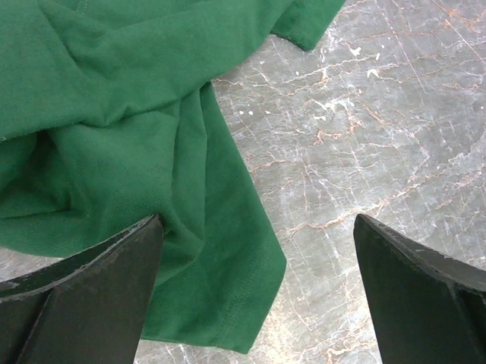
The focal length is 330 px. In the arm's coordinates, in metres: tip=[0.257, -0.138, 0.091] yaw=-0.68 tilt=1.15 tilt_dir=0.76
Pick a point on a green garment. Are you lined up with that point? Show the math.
Green garment: at (83, 139)
Spot straight below the gripper: (229, 236)
Gap right in the image ≈ -0.082 m
Gap up in the image ≈ 0.041 m
Image right, in the arm's axes = (cos(yaw), sin(yaw)) = (cos(-0.68), sin(-0.68)) = (0.778, -0.629)
Image up, in the arm's axes = (-sin(yaw), cos(yaw)) = (0.629, 0.778)
Move = gap right × image right + gap up × image up = -0.082 × (0.778, -0.629) + 0.041 × (0.629, 0.778) = (-0.038, 0.083) m
New position = tip + move = (0.257, -0.138) + (-0.038, 0.083) = (0.219, -0.055) m
Distance to move = √((-0.038)² + 0.083²) = 0.091 m
Lined up (within 0.02 m)? 0.091 ≥ 0.02, so no
